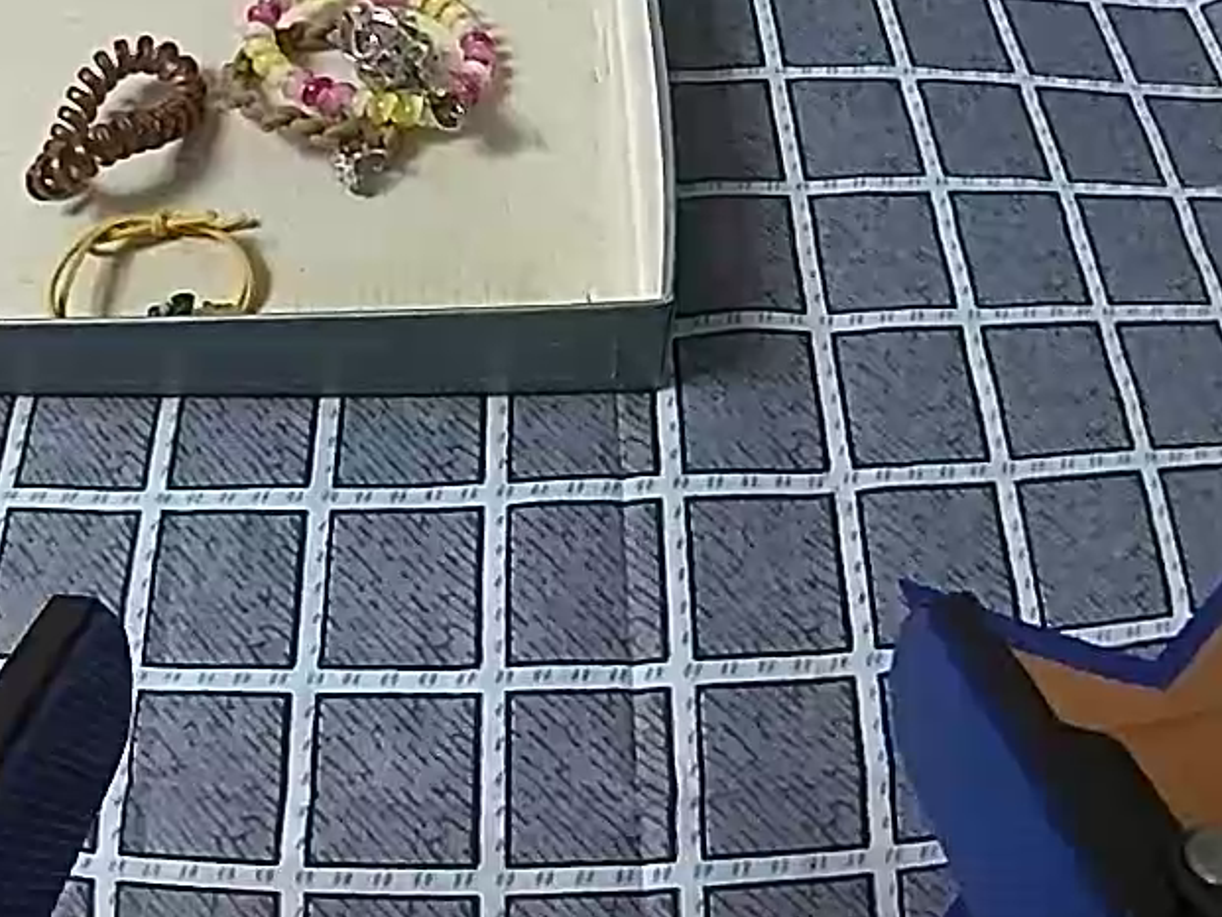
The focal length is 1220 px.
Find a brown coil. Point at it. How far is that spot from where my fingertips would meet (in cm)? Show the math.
Where the fingertips would meet: at (518, 637), depth ≈ 12.9 cm
Brown coil: at (85, 134), depth ≈ 32.6 cm
Forward = object depth − fingertip depth = 32.6 − 12.9 = 19.7 cm
Right of the fingertips ≈ -12.1 cm
Down from the fingertips ≈ -8.4 cm
Total distance = √(forward² + right² + down²) = √(19.7² + (-12.1)² + (-8.4)²) = 24.6 cm
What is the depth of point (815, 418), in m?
0.279
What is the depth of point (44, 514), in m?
0.271
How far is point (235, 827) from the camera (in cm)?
22.8
